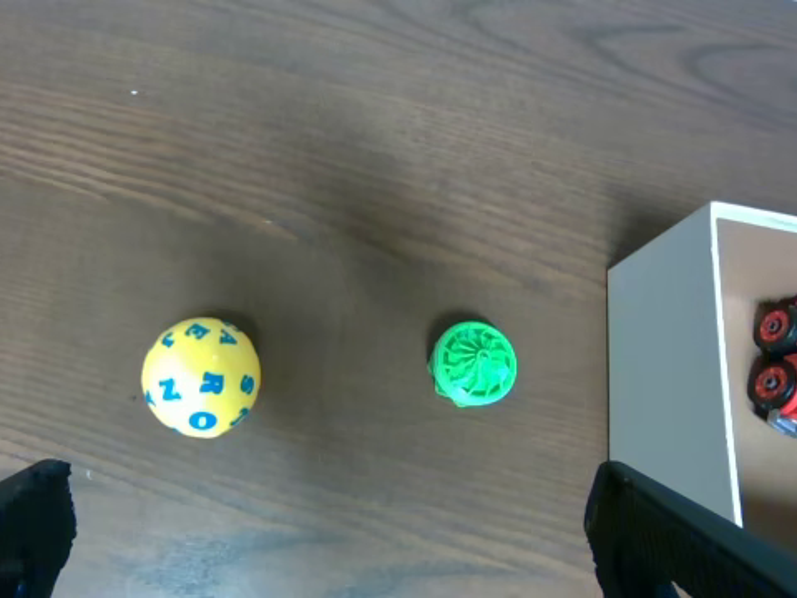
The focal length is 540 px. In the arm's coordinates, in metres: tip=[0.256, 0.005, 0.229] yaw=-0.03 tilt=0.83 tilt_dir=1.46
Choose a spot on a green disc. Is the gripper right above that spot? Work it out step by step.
Green disc: pixel (472, 362)
Going straight down, the gripper lands at: (282, 502)
Offset right in the picture ≈ 0.110 m
Offset up in the picture ≈ 0.080 m
Picture right, in the arm's axes = (cos(yaw), sin(yaw)) = (cos(-0.03), sin(-0.03)) = (1.000, -0.030)
Picture up, in the arm's axes = (-sin(yaw), cos(yaw)) = (0.030, 1.000)
Move = offset right × picture right + offset up × picture up = 0.110 × (1.000, -0.030) + 0.080 × (0.030, 1.000) = (0.112, 0.077) m
Goal = tip + move = (0.256, 0.005) + (0.112, 0.077) = (0.368, 0.082) m
Distance to move = √(0.112² + 0.077²) = 0.136 m
Lined up (within 0.02 m)? 0.136 ≥ 0.02, so no
